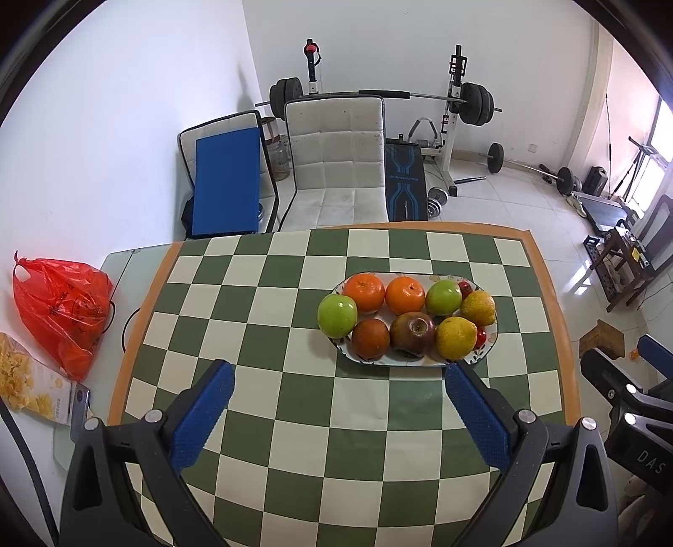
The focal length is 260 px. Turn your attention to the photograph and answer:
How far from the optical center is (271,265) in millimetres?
491

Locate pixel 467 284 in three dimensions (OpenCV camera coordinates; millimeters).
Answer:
(213, -2, 387)

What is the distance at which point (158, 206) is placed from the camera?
0.845 metres

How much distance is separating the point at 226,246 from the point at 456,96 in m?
1.798

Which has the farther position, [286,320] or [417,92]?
[417,92]

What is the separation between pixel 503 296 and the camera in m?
0.411

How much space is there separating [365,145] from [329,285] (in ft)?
2.494

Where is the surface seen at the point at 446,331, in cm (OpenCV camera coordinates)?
(14.8, 6.3, 32.5)

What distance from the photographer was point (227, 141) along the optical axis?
86.1 centimetres

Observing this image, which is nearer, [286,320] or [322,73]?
[286,320]

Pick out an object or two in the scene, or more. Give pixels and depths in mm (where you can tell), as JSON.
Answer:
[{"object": "pasta box", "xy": [31, 389]}, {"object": "table", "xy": [261, 303], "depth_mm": 446}]

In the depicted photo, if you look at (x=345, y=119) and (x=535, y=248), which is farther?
(x=345, y=119)

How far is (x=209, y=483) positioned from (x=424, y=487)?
0.316 meters

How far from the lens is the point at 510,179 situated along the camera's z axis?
1824 mm

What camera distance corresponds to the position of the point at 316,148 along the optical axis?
973 millimetres

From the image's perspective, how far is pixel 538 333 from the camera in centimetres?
36.2

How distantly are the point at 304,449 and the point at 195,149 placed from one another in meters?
1.189

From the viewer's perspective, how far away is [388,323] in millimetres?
395
